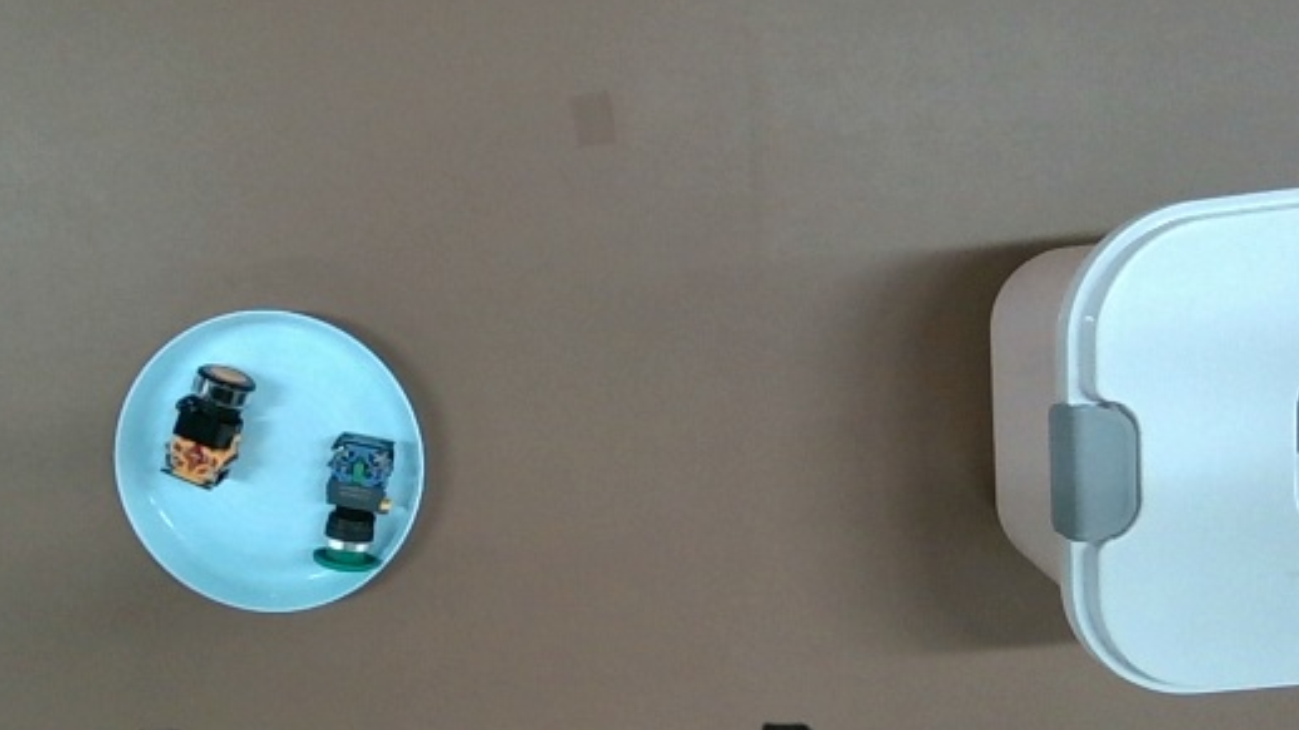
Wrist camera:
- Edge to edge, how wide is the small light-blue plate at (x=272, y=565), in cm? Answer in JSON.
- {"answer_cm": 18.7}
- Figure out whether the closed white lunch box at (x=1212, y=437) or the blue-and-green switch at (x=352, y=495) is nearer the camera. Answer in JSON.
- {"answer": "closed white lunch box"}
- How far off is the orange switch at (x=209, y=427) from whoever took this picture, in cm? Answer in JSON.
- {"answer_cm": 56.3}
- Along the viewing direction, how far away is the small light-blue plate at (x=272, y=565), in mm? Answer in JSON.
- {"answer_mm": 604}
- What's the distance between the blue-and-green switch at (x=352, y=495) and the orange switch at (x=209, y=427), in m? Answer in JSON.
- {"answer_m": 0.091}
